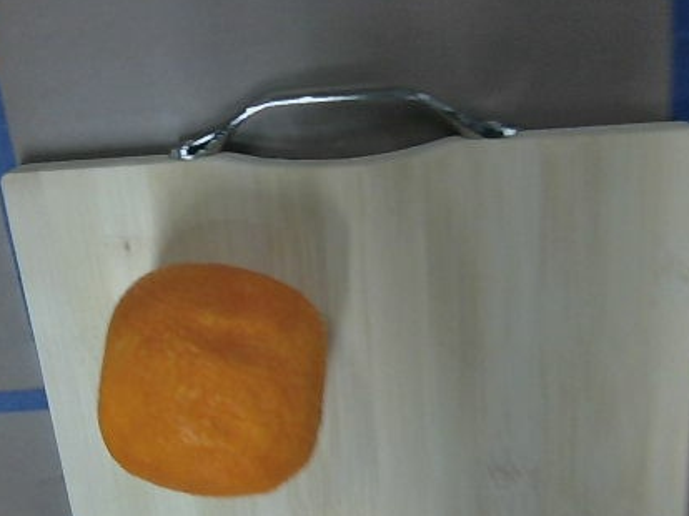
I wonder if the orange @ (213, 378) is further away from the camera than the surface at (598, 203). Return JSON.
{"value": false}
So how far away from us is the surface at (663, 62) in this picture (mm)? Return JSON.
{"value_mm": 247}
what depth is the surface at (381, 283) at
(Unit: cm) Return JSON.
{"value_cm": 26.8}
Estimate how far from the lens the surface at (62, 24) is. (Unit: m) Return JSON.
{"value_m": 0.250}
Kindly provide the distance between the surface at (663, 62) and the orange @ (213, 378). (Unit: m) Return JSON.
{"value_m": 0.168}
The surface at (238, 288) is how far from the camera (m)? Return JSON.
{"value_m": 0.224}
